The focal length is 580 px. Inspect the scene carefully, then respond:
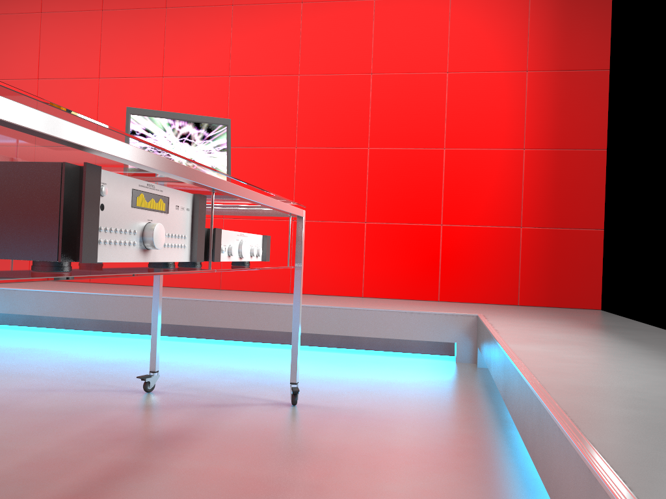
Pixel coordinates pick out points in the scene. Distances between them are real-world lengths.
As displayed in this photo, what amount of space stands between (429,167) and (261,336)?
1541 millimetres

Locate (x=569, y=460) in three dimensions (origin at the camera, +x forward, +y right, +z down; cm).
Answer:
(91, 37, 33)

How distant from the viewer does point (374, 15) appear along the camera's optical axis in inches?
152

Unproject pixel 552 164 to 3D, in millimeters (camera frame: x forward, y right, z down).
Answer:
(3647, 1388, -537)

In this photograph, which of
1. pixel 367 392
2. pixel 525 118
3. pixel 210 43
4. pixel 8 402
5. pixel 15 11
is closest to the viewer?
pixel 8 402

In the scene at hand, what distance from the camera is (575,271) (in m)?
3.61

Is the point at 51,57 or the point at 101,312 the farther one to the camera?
the point at 51,57

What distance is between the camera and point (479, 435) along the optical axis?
5.69ft

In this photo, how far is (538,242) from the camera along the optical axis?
3.65 meters

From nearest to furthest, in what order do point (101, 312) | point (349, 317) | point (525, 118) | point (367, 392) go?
point (367, 392), point (349, 317), point (101, 312), point (525, 118)

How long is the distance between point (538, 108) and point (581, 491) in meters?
3.24

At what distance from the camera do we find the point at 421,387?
2.34 m

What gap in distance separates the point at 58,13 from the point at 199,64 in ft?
3.95

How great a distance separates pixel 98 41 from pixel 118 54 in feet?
0.63

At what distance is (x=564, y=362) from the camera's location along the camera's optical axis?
1.60 metres

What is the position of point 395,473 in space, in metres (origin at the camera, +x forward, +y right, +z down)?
(1.39, 0.15, 0.54)

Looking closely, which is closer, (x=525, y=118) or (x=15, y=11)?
(x=525, y=118)

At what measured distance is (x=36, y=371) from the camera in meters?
2.35

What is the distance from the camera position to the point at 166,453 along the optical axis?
147 centimetres

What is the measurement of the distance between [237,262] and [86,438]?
0.62 meters

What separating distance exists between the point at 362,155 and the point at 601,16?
1.72 metres

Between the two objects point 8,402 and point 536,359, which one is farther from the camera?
point 8,402

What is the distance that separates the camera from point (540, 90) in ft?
12.0
